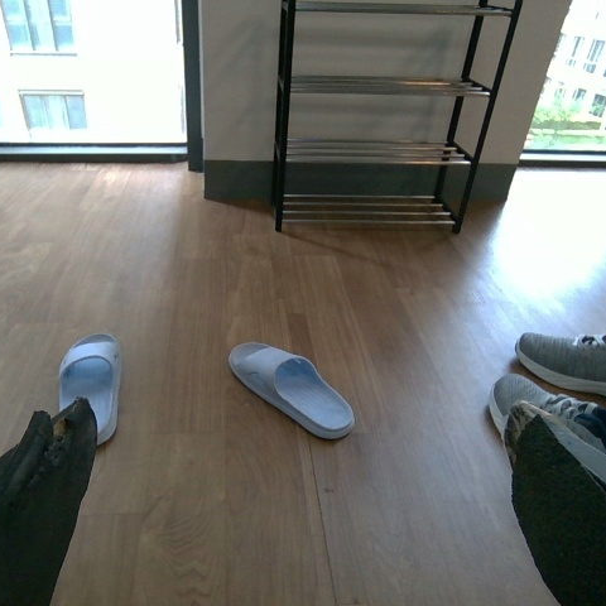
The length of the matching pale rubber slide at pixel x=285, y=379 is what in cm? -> 23.4
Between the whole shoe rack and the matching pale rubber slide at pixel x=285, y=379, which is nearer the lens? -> matching pale rubber slide
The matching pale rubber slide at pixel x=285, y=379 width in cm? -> 8.9
